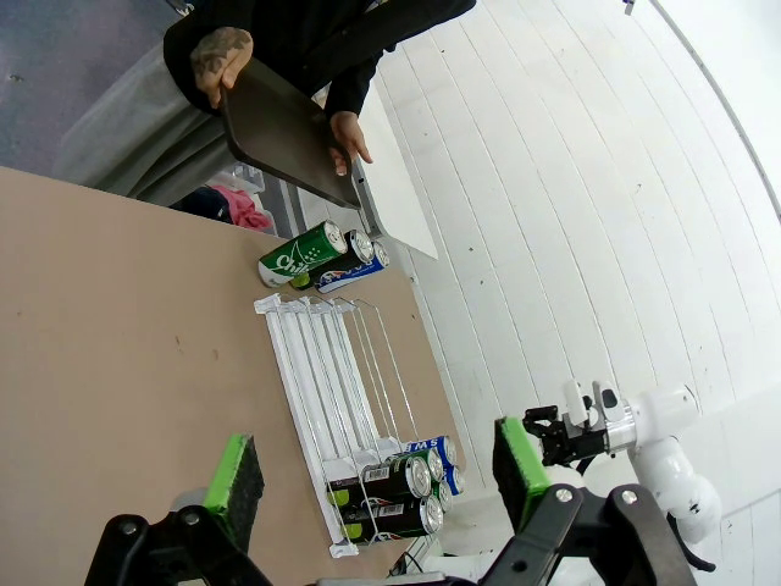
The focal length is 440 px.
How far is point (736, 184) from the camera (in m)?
1.68
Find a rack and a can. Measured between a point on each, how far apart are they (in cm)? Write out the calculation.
Rack: pixel (332, 344), depth ~ 73.2 cm
Can: pixel (321, 243), depth ~ 58.1 cm
Offset across the image ~ 15.0 cm
Depth offset = 73.2 - 58.1 = 15.1 cm
Straight-line distance = sqrt(offset across the image**2 + depth offset**2) = sqrt(15.0**2 + 15.1**2) = 21.3 cm
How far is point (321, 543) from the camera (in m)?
0.53
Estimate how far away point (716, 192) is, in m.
1.72
